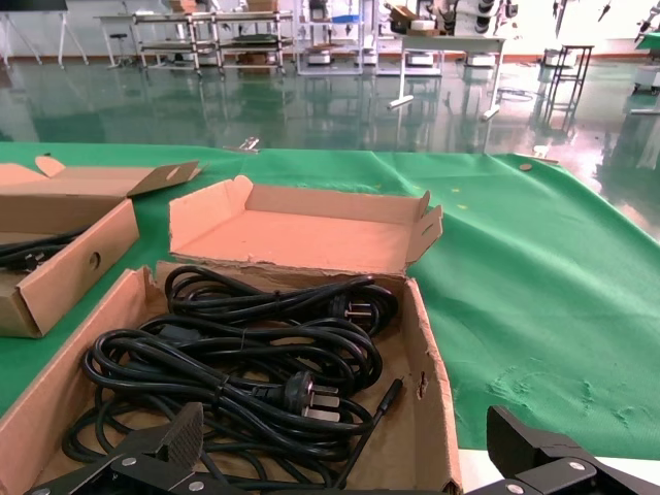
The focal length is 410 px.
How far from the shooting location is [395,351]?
1.083 feet

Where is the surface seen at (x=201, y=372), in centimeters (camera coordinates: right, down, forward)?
(-8.6, 8.2, 26.6)

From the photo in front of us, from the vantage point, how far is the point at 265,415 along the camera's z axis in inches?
9.61

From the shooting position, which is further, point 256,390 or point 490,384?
point 490,384

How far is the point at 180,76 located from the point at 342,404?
5293 millimetres

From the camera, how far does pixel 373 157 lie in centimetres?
68.9

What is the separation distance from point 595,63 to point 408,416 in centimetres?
567.2

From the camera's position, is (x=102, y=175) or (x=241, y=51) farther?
(x=241, y=51)

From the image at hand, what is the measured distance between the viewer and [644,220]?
176.3cm

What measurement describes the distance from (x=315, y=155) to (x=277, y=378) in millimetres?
487

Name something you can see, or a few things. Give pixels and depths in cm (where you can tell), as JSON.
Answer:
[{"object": "cords", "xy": [237, 360]}, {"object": "box wall", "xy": [439, 411], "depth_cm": 22.1}]

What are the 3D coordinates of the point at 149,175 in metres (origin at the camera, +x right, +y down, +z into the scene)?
(-0.216, -0.087, 0.474)

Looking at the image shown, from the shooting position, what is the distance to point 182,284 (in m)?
0.357

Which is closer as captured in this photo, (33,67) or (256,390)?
(256,390)

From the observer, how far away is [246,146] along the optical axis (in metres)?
0.750

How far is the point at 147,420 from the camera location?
27.9 cm

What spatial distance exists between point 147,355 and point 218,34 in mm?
5276

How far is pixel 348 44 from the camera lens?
4.546 m
